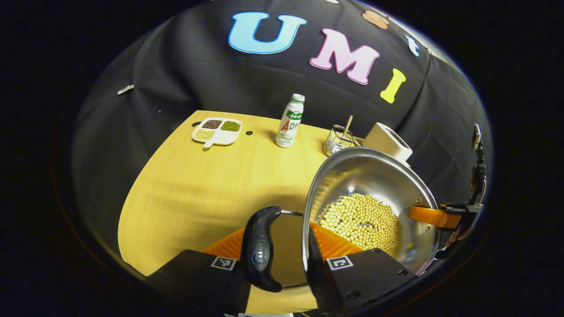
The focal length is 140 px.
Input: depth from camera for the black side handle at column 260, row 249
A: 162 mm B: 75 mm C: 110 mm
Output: B
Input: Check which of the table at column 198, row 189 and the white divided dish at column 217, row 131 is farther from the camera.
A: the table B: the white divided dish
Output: B
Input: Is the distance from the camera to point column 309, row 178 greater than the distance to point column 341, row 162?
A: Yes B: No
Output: A
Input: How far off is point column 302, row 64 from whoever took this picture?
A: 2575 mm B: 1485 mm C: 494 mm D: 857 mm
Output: C
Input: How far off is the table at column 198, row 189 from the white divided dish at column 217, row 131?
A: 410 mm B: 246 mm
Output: B
